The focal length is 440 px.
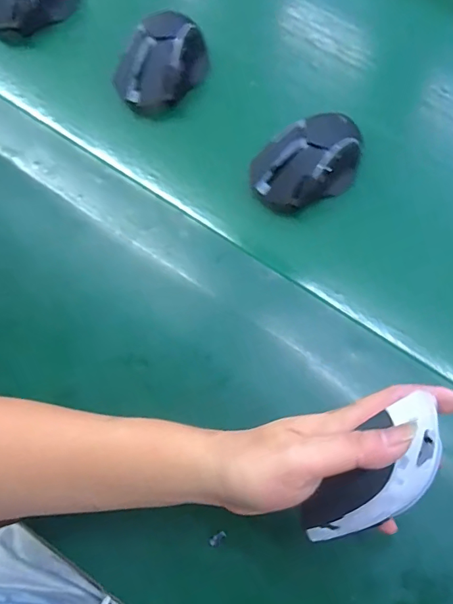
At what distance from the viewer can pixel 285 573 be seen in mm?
317

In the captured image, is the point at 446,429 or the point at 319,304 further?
the point at 319,304

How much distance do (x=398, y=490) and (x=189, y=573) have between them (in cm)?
19.6

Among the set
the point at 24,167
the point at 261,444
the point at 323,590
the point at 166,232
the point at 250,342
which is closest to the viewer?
the point at 261,444

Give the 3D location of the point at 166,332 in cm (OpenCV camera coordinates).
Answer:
(-5.0, 3.1, 41.1)

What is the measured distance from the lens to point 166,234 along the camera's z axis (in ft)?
1.47

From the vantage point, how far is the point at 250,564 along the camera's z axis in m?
0.32

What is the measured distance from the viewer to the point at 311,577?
0.31 metres

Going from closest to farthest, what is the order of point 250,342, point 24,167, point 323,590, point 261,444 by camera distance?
point 261,444 → point 323,590 → point 250,342 → point 24,167

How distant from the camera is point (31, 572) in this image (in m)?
0.42

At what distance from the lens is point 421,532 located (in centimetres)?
30.1

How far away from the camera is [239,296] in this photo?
41.4 centimetres

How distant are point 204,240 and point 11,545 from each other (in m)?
0.36

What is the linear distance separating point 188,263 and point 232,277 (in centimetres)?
4.3

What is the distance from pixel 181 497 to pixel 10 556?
0.911ft

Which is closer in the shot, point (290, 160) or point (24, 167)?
point (290, 160)

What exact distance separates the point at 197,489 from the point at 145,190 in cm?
30.2

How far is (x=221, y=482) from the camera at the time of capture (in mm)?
245

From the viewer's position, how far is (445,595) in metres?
0.28

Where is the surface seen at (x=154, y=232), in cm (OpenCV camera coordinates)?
(-6.2, -5.8, 45.6)

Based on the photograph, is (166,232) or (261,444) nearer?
(261,444)

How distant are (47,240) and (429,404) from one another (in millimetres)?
382

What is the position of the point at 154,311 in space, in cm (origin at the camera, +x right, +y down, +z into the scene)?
(-6.0, 1.3, 42.1)
